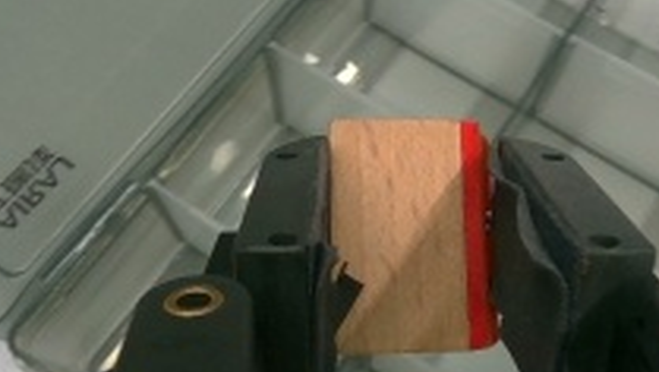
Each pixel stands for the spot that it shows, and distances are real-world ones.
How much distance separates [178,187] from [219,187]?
0.01 metres

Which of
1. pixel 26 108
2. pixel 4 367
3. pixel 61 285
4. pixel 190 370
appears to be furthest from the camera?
pixel 26 108

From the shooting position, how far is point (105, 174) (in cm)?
19.5

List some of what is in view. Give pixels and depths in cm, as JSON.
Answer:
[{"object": "small wooden block", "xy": [402, 231], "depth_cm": 9.2}]

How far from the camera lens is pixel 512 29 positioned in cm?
19.1

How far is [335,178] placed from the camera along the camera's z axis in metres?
0.09

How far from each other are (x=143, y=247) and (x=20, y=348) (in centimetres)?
4.6

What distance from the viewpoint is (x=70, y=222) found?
187 mm

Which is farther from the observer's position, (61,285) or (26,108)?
(26,108)

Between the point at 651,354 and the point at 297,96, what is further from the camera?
the point at 297,96

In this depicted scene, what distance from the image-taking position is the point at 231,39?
224 mm

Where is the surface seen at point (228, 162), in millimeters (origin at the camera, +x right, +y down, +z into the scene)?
(-30, -7, 208)

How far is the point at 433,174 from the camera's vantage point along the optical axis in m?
0.09

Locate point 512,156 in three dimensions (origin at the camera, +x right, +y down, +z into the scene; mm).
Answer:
(26, -4, 97)

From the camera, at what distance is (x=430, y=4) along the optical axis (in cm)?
20.5

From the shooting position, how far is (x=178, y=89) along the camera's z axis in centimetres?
21.7

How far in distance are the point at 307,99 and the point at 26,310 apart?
8.9 centimetres

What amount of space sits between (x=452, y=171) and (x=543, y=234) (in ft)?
0.06
